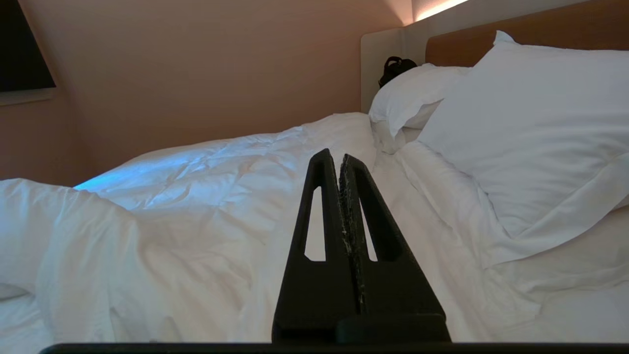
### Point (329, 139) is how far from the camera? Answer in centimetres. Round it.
Around 130 centimetres

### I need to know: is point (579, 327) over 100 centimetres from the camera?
Nope

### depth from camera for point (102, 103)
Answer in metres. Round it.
Around 2.52 metres

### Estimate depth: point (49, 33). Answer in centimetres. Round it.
Around 230 centimetres

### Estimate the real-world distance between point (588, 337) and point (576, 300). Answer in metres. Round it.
Around 0.07 metres

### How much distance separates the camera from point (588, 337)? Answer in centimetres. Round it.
Around 42 centimetres

